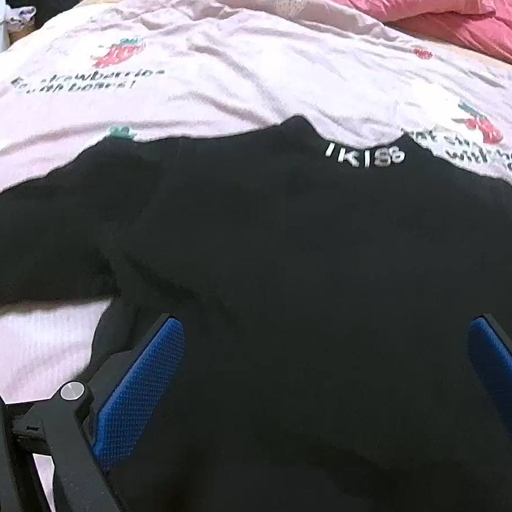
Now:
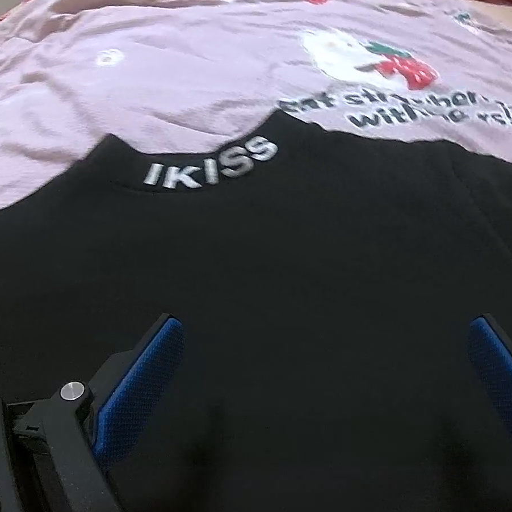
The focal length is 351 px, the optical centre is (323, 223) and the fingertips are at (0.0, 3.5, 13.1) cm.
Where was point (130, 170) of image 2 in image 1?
[316, 142]
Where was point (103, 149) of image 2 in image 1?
[294, 122]
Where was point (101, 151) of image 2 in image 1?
[293, 124]
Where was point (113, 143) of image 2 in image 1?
[301, 121]
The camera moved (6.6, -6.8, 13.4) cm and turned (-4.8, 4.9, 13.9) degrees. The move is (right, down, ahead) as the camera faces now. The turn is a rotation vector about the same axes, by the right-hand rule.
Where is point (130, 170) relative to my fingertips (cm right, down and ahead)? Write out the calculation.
Match in image 1: (316, 142)
Lens distortion: too large to triangulate
Estimated depth ≈ 20.6 cm
Right of the camera ≈ -12.8 cm
Down from the camera ≈ -3.5 cm
From the fingertips = (right, down, depth) - fingertips = (-12.8, -3.5, 20.6) - (0.0, 3.5, 13.1) = (-12.8, -7.0, 7.5) cm
Between the fingers? no
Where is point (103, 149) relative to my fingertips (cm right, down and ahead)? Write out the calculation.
Match in image 1: (294, 122)
Lens distortion: too large to triangulate
Estimated depth ≈ 20.4 cm
Right of the camera ≈ -15.2 cm
Down from the camera ≈ -5.2 cm
From the fingertips = (right, down, depth) - fingertips = (-15.2, -5.2, 20.4) - (0.0, 3.5, 13.1) = (-15.2, -8.7, 7.3) cm
Between the fingers? no
